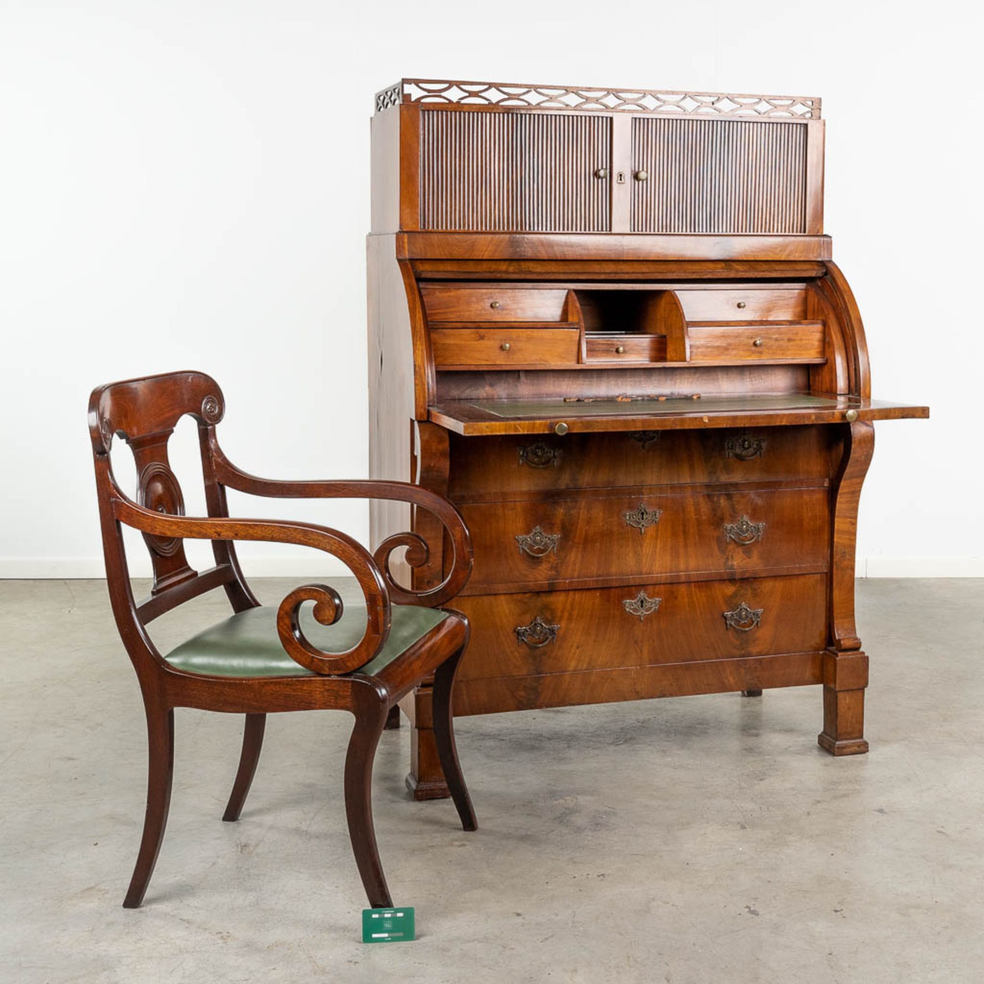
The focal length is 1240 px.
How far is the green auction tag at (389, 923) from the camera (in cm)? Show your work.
Edge pixels: (361, 926), (415, 924)
Real size: about 10.2 cm
Size in pixels = sqrt((415 - 361)^2 + (926 - 924)^2) = 54 px
Depth = focal length * real size / size in pixels = 1240 * 10.2 / 54 = 234.2 cm
